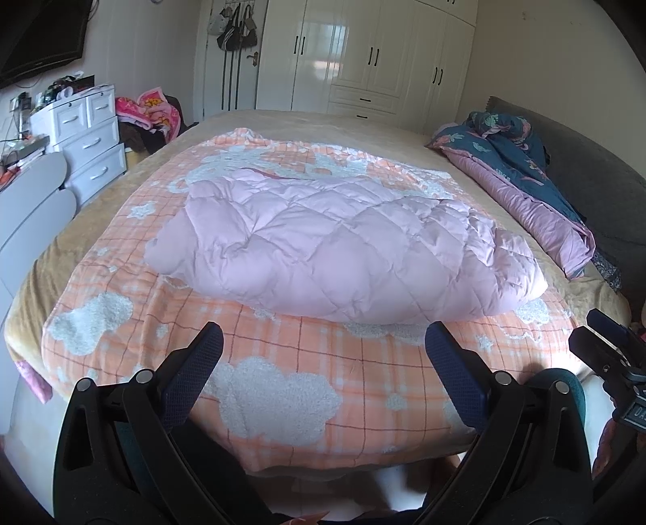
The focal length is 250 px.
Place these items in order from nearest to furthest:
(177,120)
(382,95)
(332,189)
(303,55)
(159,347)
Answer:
(159,347) < (332,189) < (177,120) < (303,55) < (382,95)

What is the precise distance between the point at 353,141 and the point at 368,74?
1848mm

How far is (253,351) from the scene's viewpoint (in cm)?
25.6

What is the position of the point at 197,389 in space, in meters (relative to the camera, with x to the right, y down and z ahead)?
(-0.049, 0.052, 0.078)

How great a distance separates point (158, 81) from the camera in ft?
5.400

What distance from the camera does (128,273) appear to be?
288mm

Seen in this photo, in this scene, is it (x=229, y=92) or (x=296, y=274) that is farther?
(x=229, y=92)

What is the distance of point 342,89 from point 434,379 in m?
2.829

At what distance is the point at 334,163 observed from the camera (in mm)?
758

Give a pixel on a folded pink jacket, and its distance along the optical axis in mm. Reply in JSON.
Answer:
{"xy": [339, 246], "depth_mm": 259}

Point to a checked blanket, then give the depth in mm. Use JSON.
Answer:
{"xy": [282, 363], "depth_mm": 253}

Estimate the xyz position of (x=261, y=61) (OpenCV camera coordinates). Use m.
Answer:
(-0.654, -2.090, 1.998)

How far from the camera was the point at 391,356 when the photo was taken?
0.281 meters

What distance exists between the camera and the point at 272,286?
0.784ft

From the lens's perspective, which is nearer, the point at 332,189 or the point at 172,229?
the point at 172,229

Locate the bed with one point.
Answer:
[363, 121]

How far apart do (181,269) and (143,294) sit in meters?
0.121

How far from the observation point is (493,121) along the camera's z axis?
3.371 feet

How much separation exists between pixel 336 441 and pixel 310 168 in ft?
2.194

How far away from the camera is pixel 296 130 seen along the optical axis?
1.101 m
